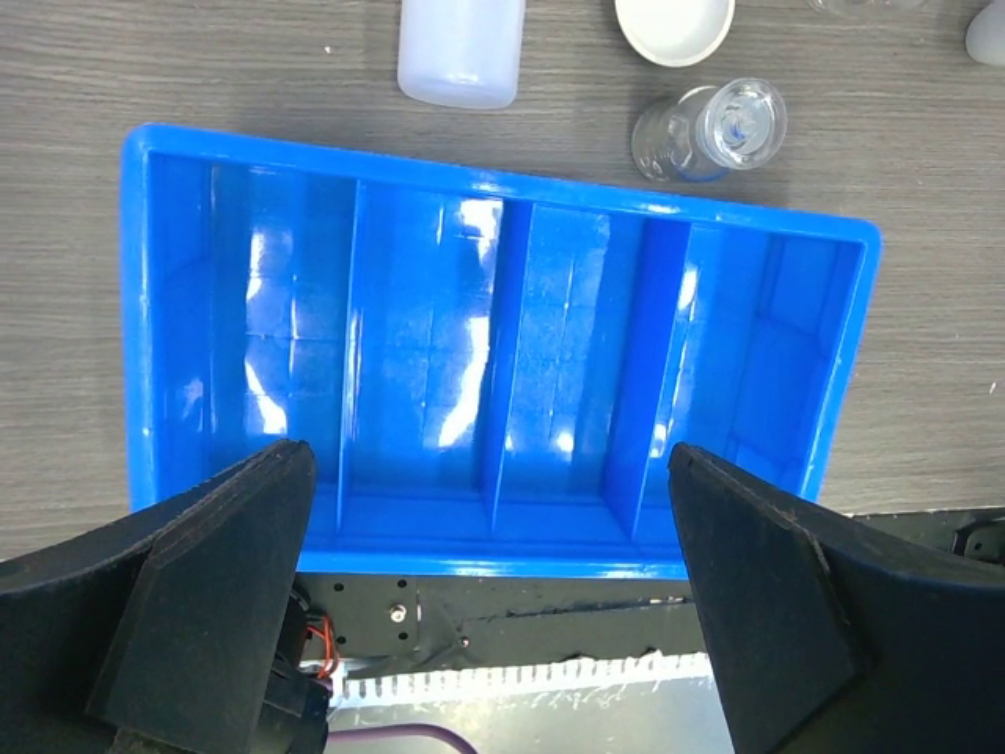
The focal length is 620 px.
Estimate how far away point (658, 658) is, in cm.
45.4
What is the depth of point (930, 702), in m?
0.064
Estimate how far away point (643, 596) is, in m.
0.437
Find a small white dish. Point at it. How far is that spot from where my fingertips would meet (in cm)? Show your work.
Where the fingertips would meet: at (490, 456), depth ≈ 14.9 cm
Small white dish: at (676, 32), depth ≈ 32.5 cm
Ahead = object depth − fingertip depth = 32.5 − 14.9 = 17.6 cm
Right of the fingertips ≈ 9.5 cm
Down from the fingertips ≈ -20.3 cm
Distance = √(ahead² + right² + down²) = √(17.6² + 9.5² + (-20.3)²) = 28.5 cm
